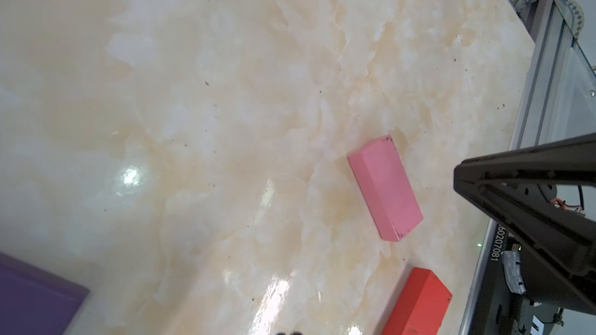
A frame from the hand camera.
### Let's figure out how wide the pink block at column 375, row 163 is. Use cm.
3.2 cm

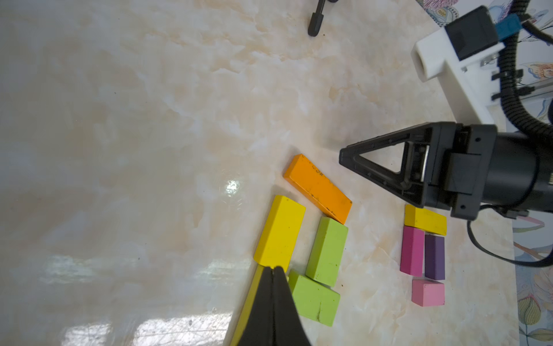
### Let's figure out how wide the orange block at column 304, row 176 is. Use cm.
3.1 cm

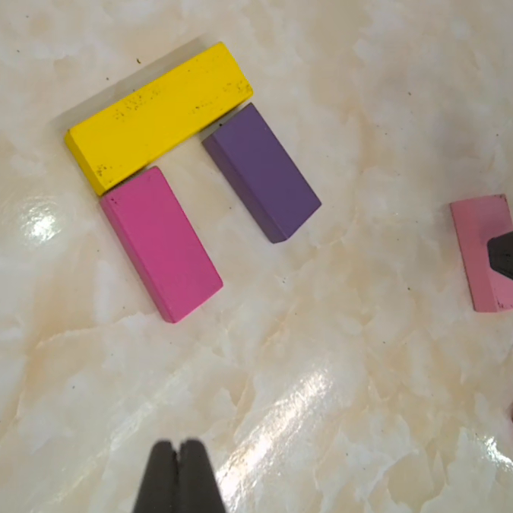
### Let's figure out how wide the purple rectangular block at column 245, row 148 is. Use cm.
3.1 cm

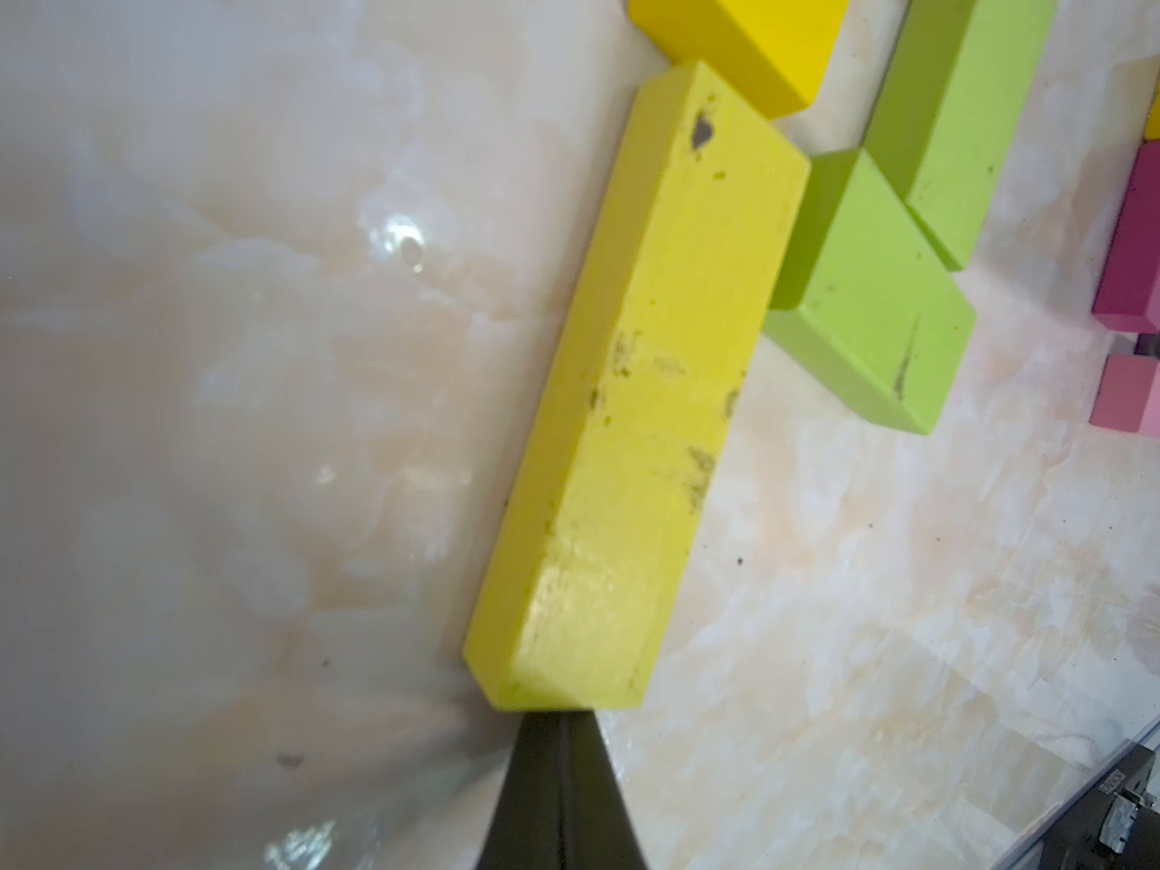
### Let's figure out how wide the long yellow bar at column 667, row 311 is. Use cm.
2.7 cm

